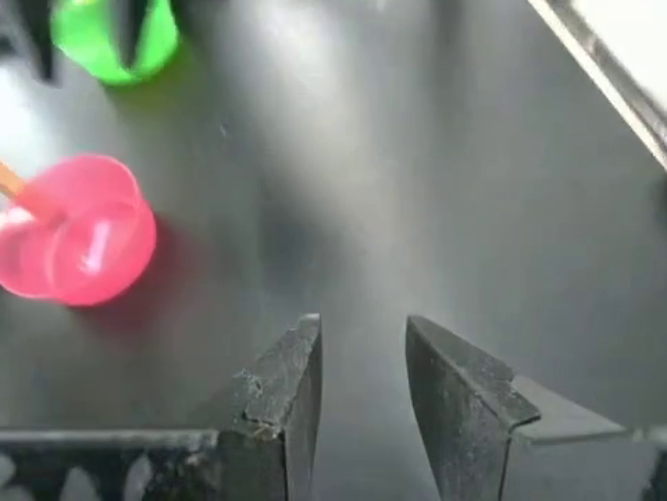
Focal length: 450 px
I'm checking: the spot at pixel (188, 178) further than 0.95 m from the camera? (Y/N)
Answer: N
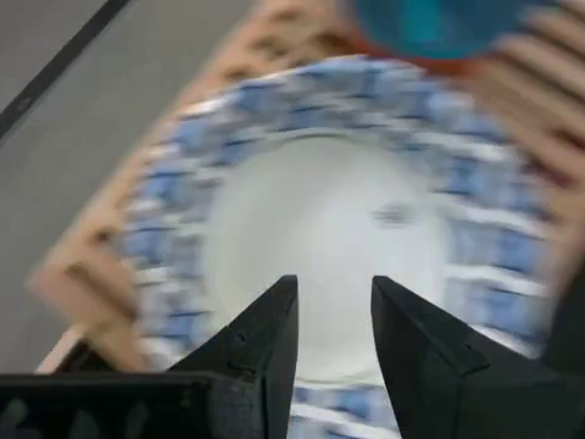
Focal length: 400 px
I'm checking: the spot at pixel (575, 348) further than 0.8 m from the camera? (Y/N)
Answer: N
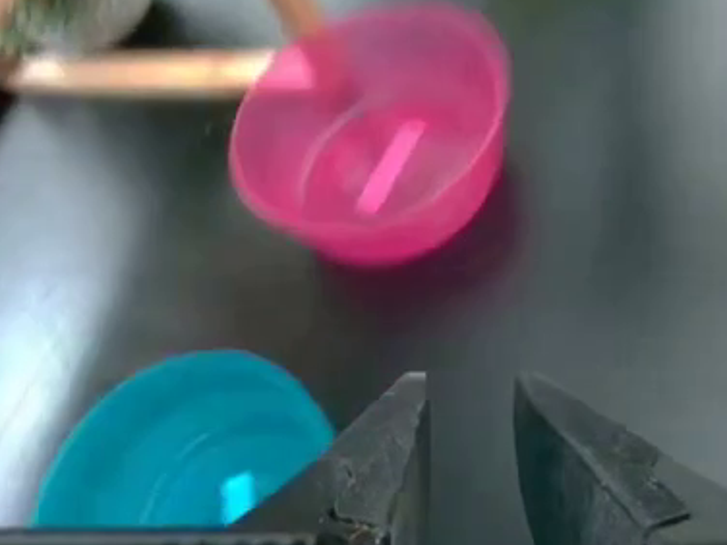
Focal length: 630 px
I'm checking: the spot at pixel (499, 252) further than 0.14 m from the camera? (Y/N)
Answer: Y
